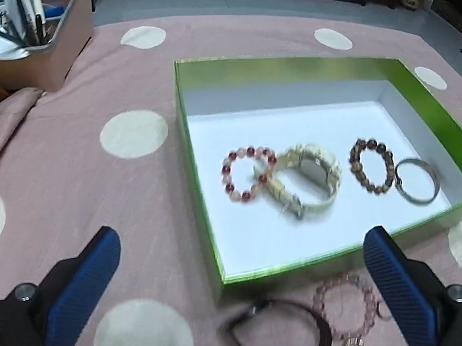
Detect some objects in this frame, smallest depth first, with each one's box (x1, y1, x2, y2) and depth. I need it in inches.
silver bangle: [264, 144, 342, 220]; 10.5 in
red bead bracelet: [221, 146, 277, 202]; 11.8 in
brown bead bracelet: [350, 138, 395, 195]; 12.8 in

